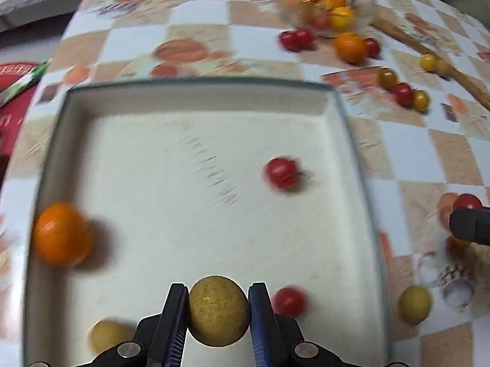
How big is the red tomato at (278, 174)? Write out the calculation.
Real size ≈ 2.4 cm
Opposite edges: (264, 174), (300, 174)
Size in pixels = 300 − 264 = 36 px
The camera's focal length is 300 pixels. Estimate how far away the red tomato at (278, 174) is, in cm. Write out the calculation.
Distance from the camera = focal length × real size ÷ size in pixels = 300 × 2.4 ÷ 36 = 20.0 cm
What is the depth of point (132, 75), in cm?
24.9
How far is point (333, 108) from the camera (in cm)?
21.3
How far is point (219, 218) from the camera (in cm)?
19.9
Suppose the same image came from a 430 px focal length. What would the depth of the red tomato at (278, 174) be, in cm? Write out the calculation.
Distance from the camera = focal length × real size ÷ size in pixels = 430 × 2.4 ÷ 36 = 28.7 cm
